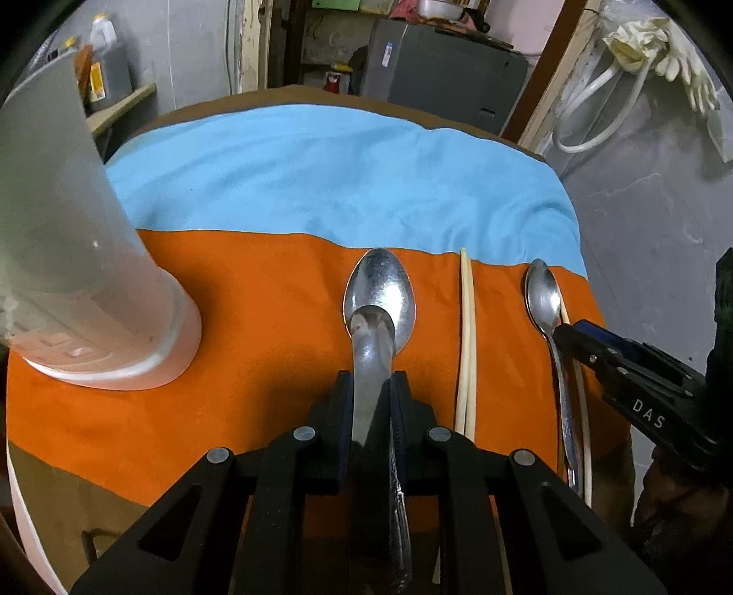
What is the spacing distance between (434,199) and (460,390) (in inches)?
5.30

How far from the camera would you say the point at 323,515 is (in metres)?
0.091

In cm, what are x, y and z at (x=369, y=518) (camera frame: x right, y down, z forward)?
(0.0, 7.9, 8.5)

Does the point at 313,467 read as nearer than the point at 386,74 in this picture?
Yes

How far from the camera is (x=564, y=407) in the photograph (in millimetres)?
133

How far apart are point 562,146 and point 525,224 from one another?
20.07 inches

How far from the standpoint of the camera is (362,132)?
0.197 m

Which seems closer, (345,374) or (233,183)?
(345,374)

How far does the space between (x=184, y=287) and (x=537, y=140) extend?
81.2 centimetres

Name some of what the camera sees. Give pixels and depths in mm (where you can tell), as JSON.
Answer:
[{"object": "grey cabinet", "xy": [448, 78], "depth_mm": 675}, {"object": "tall white cup", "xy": [92, 293]}, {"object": "spoon", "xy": [380, 283], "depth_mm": 143}, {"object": "orange cloth", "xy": [256, 293], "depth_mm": 134}, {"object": "flat steel utensil handle", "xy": [369, 347], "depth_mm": 127}]

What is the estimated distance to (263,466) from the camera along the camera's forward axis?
63mm

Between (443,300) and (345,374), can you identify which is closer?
(345,374)

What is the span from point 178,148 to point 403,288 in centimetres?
20.9

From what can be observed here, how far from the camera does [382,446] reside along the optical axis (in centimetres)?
10.3

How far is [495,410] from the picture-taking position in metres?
0.129

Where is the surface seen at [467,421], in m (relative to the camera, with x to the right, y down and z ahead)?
(0.047, 0.053, 0.119)

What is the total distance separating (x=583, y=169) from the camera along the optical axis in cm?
51.2

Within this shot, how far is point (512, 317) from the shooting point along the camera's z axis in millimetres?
161
